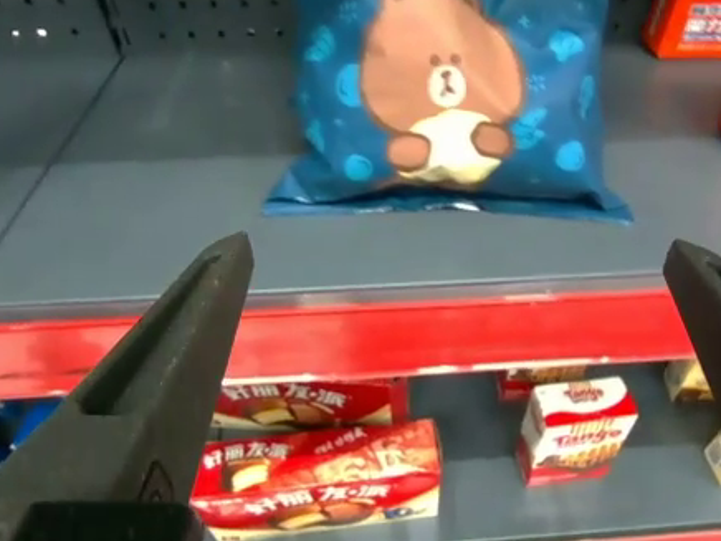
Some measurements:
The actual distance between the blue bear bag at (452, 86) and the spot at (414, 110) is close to 2.1 centimetres.
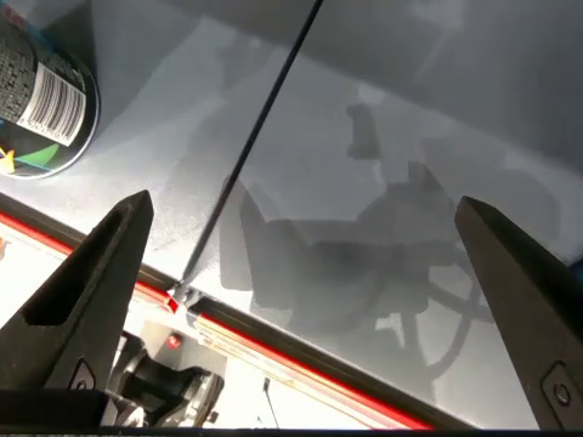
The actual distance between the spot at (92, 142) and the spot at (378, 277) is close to 15.5 centimetres.
